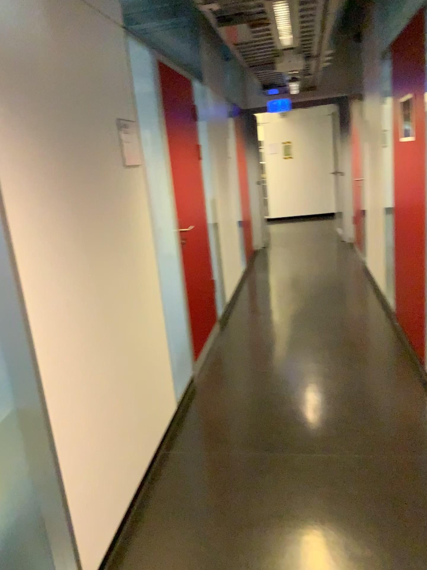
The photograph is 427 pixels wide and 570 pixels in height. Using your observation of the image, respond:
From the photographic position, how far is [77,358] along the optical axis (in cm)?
173

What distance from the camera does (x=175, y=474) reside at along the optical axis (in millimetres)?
2318

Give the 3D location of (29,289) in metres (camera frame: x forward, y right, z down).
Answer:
(1.45, -0.56, 0.03)

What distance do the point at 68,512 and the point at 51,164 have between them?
46.2 inches

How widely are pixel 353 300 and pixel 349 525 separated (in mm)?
2943

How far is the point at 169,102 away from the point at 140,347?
5.71 feet

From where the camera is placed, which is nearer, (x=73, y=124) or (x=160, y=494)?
(x=73, y=124)

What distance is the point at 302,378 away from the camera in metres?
3.15

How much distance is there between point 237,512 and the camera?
2.03 m

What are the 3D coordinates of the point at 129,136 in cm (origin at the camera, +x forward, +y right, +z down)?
(239, -42, -72)

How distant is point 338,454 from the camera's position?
2.35 m

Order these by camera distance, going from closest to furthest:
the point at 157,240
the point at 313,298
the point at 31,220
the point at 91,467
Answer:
the point at 31,220
the point at 91,467
the point at 157,240
the point at 313,298

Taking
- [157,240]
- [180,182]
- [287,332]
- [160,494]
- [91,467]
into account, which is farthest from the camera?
[287,332]

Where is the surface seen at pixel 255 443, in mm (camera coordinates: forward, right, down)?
(2504, 228, 865)

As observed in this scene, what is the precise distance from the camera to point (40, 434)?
151cm

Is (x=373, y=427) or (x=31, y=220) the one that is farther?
(x=373, y=427)

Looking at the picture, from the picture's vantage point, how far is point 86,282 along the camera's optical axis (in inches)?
72.6

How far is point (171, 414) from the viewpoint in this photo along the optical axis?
9.32ft

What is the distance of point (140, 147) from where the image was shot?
8.32 ft

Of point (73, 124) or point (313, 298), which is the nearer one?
point (73, 124)

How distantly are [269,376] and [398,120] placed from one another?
185 centimetres

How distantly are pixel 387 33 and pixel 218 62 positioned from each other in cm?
175

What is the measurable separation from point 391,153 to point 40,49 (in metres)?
2.46
